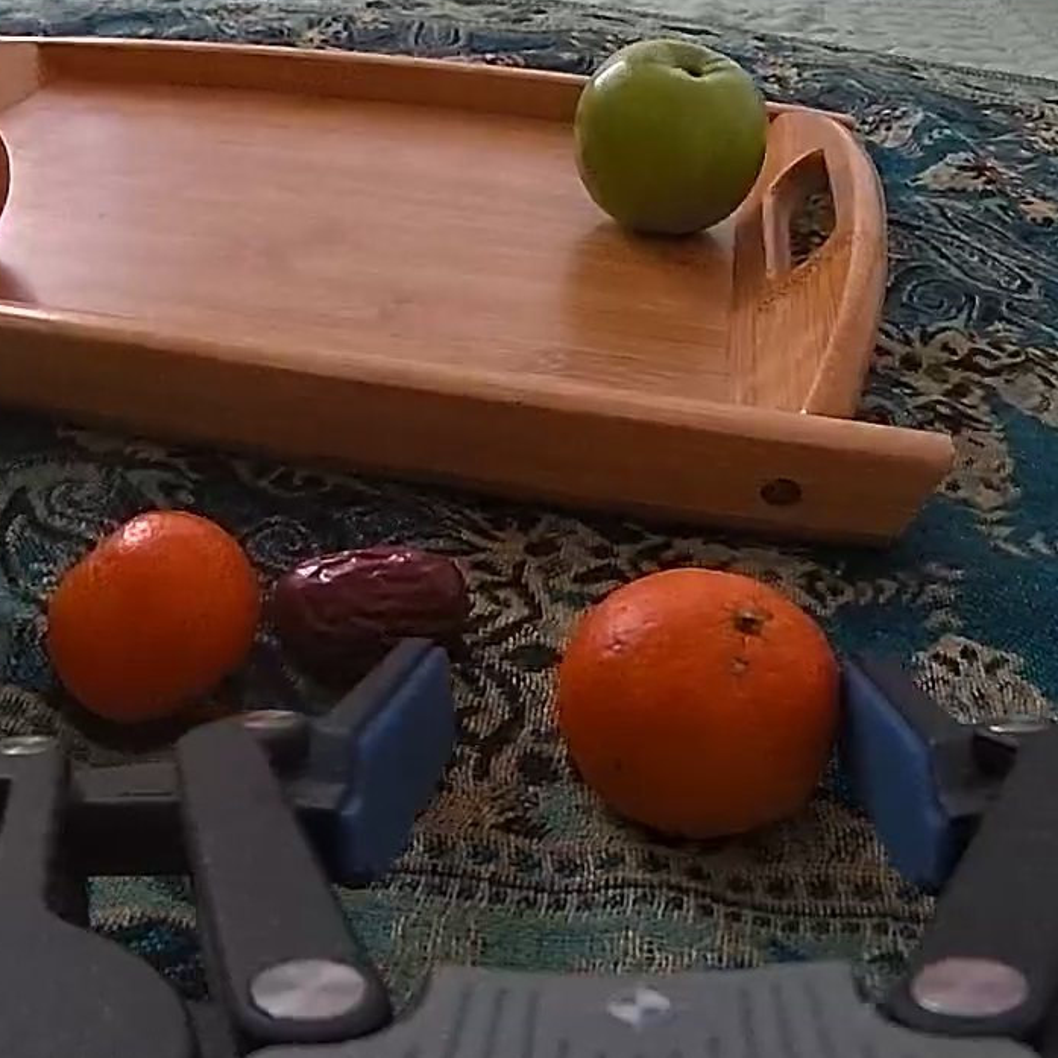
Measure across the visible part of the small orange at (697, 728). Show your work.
Physical size ≈ 3.7 cm
Endpoints: (697, 569), (697, 837)
Size in pixels = 837 − 569 = 268 px
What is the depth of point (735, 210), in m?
0.360
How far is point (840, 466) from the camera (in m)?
0.210
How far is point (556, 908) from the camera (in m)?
0.138
